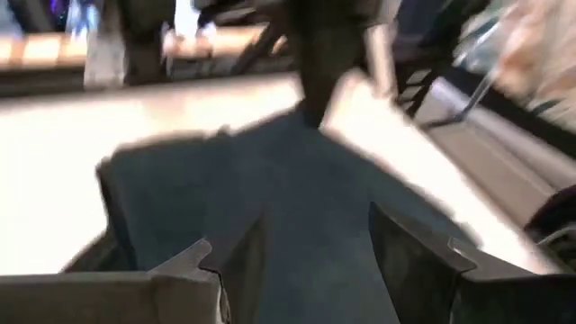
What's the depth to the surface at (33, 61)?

around 459 mm

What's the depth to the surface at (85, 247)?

around 277 mm

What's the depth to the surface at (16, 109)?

around 404 mm

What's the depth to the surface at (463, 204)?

around 390 mm

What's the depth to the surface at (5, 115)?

around 392 mm

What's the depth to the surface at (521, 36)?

around 1934 mm

